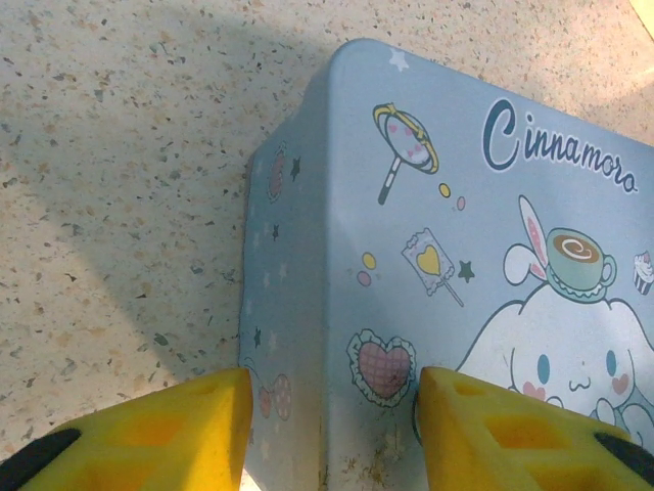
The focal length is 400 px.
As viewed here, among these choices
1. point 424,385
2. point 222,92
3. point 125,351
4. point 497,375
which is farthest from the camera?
point 222,92

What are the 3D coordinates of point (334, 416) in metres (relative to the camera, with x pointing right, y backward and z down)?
(0.002, -0.084, 0.036)

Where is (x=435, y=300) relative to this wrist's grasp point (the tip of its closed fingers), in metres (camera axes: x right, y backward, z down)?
(0.026, -0.007, -0.020)

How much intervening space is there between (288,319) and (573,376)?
0.294ft

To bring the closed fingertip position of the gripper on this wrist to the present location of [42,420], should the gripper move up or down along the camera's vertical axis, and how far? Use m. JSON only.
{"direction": "down", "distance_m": 0.018}

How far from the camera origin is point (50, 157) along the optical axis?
0.126 meters

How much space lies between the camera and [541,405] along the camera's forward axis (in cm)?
7.1

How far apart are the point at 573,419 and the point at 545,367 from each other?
0.054 m

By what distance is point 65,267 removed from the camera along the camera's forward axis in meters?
0.124

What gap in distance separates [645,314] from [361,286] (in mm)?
118

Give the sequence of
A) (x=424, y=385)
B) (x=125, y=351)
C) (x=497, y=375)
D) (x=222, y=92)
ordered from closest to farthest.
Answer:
(x=424, y=385), (x=497, y=375), (x=125, y=351), (x=222, y=92)

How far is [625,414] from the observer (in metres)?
0.130

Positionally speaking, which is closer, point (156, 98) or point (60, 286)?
point (60, 286)

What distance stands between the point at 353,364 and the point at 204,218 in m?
0.086

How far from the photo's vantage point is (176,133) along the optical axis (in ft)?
0.478

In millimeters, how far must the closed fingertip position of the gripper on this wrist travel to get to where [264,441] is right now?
37

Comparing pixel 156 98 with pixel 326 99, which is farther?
pixel 156 98

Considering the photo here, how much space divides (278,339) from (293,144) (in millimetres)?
55

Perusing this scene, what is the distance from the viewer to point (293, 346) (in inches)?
3.96

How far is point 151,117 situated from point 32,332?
0.081 m

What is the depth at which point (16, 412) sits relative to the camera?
114 mm

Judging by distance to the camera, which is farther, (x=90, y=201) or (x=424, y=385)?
(x=90, y=201)

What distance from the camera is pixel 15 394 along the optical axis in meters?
0.115

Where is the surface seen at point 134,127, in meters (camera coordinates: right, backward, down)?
(-0.068, -0.139, -0.041)

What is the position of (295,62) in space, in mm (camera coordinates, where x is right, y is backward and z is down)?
(-14, -174, -80)

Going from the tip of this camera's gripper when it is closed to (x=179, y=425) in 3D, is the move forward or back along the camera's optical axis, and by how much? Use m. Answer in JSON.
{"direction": "back", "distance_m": 0.024}

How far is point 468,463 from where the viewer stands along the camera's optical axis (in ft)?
0.199
